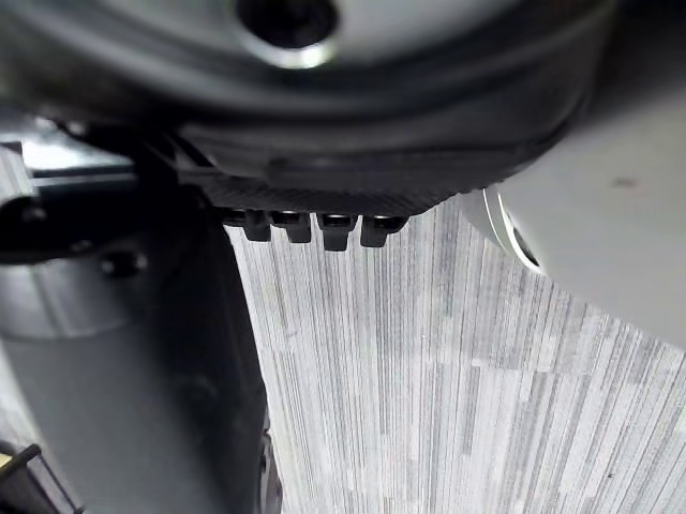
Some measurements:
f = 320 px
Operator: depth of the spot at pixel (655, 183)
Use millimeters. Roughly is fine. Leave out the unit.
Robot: 61
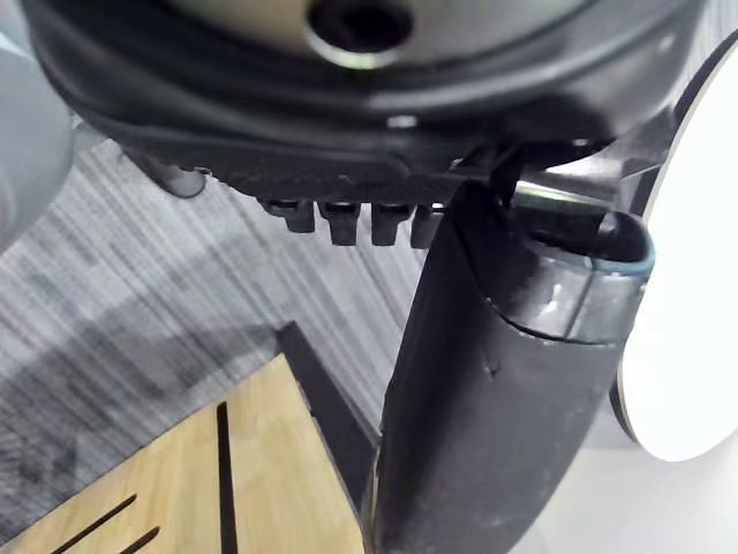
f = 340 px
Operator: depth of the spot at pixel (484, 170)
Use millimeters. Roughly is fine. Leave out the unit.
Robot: 55
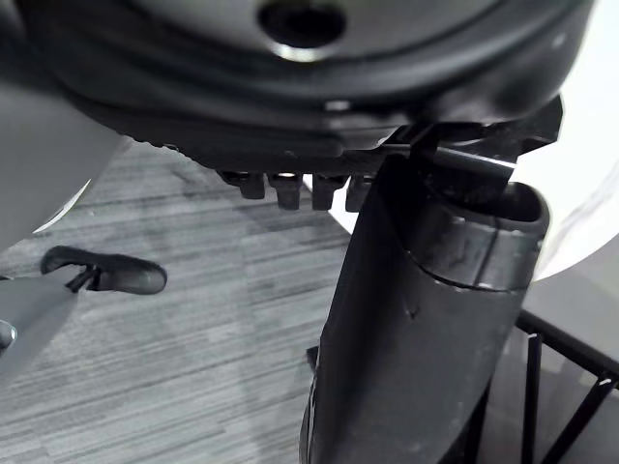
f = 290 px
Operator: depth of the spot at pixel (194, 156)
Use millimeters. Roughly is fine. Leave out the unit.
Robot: 80
